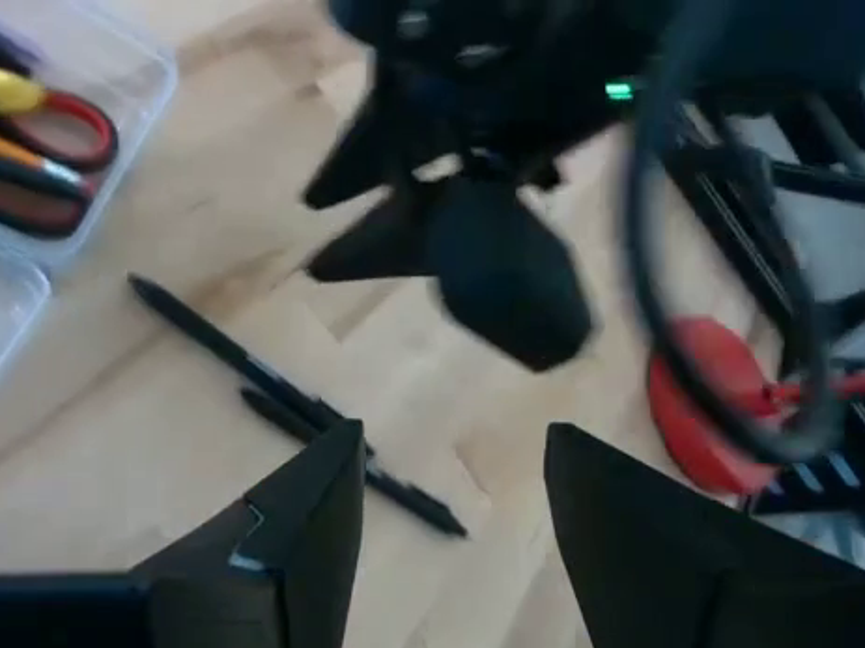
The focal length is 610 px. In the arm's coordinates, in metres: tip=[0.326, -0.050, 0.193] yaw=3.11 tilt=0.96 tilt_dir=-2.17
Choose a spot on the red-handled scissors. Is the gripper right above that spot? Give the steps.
Red-handled scissors: at (60, 129)
Going straight down, the gripper lands at: (126, 545)
Gap right in the image: about -0.070 m
Gap up in the image: about 0.190 m
Image right, in the arm's axes = (cos(yaw), sin(yaw)) = (cos(3.11), sin(3.11)) = (-1.000, 0.032)
Image up, in the arm's axes = (-sin(yaw), cos(yaw)) = (-0.032, -1.000)
Move = gap right * image right + gap up * image up = -0.070 * (-1.000, 0.032) + 0.190 * (-0.032, -1.000) = (0.064, -0.192) m
Goal = tip + move = (0.326, -0.050) + (0.064, -0.192) = (0.390, -0.242) m
Distance to move = sqrt(0.064^2 + (-0.192)^2) = 0.202 m
Lined up (within 0.02 m)? 0.202 >= 0.02, so no
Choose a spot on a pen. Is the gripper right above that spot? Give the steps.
Pen: at (288, 400)
Going straight down, the gripper lands at: (126, 545)
Gap right in the image: about 0.072 m
Gap up in the image: about 0.082 m
Image right, in the arm's axes = (cos(yaw), sin(yaw)) = (cos(3.11), sin(3.11)) = (-1.000, 0.032)
Image up, in the arm's axes = (-sin(yaw), cos(yaw)) = (-0.032, -1.000)
Move = gap right * image right + gap up * image up = 0.072 * (-1.000, 0.032) + 0.082 * (-0.032, -1.000) = (-0.075, -0.080) m
Goal = tip + move = (0.326, -0.050) + (-0.075, -0.080) = (0.251, -0.130) m
Distance to move = sqrt((-0.075)^2 + (-0.080)^2) = 0.110 m
Lined up (within 0.02 m)? 0.110 >= 0.02, so no
